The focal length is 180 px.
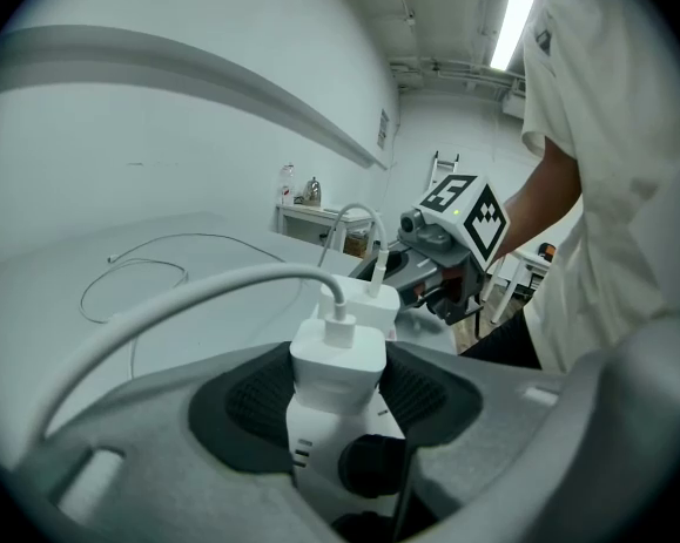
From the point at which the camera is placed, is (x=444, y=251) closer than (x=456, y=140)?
Yes

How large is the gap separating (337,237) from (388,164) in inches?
101.65

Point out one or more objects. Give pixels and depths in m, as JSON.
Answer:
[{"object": "charger", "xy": [338, 367], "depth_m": 0.077}]

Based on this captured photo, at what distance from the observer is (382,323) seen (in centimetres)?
11.4

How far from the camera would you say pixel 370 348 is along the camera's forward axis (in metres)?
0.086

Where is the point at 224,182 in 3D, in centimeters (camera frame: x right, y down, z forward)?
(-64.5, -49.0, 81.0)

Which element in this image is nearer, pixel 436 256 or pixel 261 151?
pixel 436 256

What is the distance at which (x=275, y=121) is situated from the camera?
2.954 feet

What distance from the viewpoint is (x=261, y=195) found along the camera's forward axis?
1.070 m

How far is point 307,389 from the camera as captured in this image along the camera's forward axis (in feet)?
0.306

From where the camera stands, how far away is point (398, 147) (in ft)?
9.069

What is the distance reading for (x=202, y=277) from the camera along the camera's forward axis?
253 mm

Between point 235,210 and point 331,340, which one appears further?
point 235,210

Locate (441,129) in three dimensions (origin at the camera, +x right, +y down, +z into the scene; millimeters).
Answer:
(1827, -2511, 2342)

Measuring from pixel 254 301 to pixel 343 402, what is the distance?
0.185 m

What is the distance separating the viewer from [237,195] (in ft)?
3.010

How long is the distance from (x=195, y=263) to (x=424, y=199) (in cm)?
39.9

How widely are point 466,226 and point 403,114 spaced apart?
12.894ft
